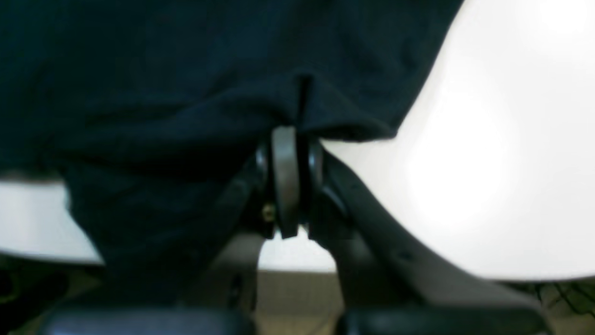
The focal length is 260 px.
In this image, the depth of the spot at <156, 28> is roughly 14.9 centimetres.
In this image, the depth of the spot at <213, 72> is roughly 14.9 centimetres.
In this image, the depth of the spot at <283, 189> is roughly 9.6 centimetres.
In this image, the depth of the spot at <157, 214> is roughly 14.6 centimetres.
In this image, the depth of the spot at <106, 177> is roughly 14.5 centimetres.
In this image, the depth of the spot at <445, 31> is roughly 16.7 centimetres.
